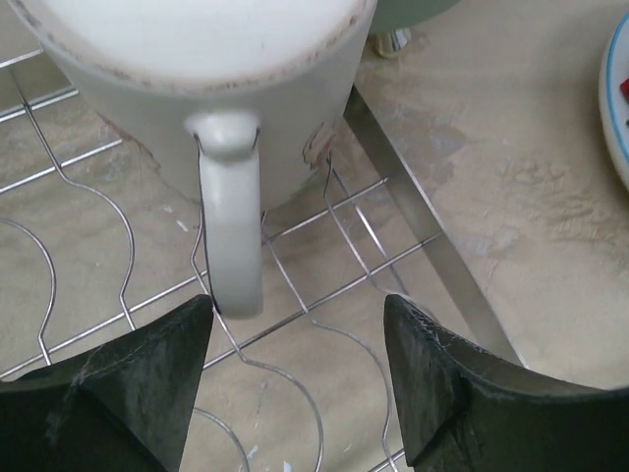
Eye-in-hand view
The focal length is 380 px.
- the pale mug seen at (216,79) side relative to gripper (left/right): Left
